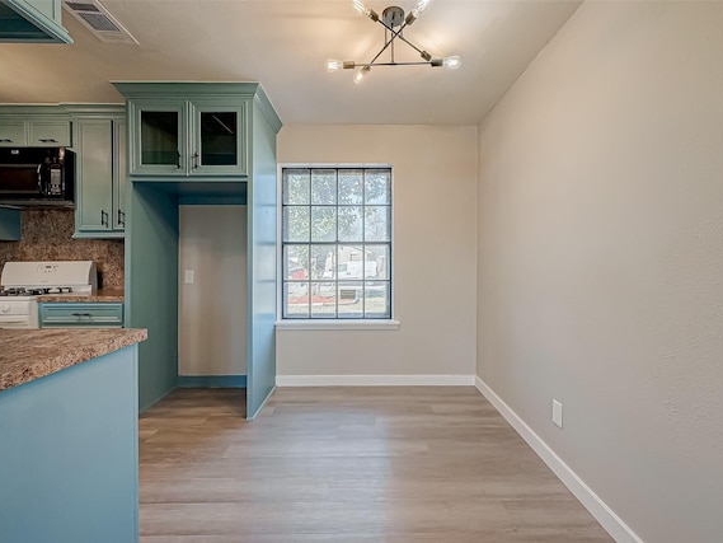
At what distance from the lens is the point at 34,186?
293 cm

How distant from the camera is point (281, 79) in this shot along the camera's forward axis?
8.83 feet

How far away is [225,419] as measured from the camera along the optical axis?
2.87m

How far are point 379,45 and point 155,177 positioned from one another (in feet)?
6.18

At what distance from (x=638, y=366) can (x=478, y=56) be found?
201cm

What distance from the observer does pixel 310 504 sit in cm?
181

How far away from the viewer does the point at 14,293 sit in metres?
2.98

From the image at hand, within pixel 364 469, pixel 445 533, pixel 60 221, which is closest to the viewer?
pixel 445 533

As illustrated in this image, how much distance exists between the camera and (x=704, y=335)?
113cm

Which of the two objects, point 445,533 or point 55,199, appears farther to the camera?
point 55,199

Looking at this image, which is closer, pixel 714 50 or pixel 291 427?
pixel 714 50

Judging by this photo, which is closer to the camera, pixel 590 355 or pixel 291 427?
pixel 590 355

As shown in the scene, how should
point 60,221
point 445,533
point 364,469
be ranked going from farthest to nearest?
1. point 60,221
2. point 364,469
3. point 445,533

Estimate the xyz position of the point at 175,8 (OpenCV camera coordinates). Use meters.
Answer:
(-0.98, -1.40, 1.98)

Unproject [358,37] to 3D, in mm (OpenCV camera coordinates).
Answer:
(-12, -1387, 2176)

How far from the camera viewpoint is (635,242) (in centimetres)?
143

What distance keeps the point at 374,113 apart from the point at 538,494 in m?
3.02

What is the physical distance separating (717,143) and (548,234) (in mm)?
1071

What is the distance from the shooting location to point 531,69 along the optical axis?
236 centimetres

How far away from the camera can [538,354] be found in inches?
89.3

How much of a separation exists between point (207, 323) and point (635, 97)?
3.60 meters

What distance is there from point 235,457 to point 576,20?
10.2 feet

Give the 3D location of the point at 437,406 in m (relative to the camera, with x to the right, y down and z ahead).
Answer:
(0.64, 1.13, 3.05)
